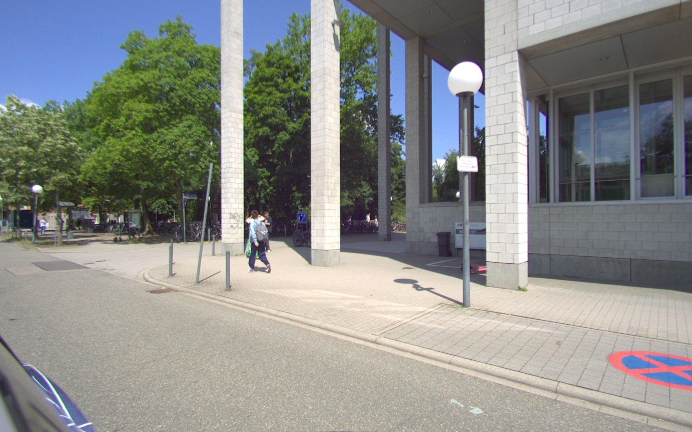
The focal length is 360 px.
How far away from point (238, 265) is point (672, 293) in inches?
408

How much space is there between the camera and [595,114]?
8.91 metres

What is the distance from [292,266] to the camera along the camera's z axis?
35.4ft

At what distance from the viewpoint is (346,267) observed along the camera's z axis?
10347mm

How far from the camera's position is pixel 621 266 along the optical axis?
8.15 meters

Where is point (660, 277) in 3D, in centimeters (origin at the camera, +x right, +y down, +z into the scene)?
(683, 130, 769)

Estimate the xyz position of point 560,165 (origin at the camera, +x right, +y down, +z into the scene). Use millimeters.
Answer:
(5729, -1243, 9373)

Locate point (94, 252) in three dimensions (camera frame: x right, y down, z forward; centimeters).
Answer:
(-1230, 183, 1794)

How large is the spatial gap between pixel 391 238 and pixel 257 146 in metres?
11.9

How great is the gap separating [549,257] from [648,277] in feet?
6.30

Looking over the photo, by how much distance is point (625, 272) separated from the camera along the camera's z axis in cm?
810

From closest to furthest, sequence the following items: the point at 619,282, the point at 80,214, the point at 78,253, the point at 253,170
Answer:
the point at 619,282
the point at 78,253
the point at 253,170
the point at 80,214

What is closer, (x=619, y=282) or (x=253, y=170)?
(x=619, y=282)

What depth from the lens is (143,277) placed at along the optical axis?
33.3 feet

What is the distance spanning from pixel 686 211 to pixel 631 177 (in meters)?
1.31

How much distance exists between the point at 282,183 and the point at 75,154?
13105 mm

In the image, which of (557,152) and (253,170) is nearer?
(557,152)

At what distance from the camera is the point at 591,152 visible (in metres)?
8.80

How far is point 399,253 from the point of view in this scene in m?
14.4

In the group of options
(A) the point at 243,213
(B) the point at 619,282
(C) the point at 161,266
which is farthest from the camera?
(A) the point at 243,213

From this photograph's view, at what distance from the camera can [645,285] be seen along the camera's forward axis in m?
7.21

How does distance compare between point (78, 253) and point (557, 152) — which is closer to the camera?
point (557, 152)

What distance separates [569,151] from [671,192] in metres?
2.21
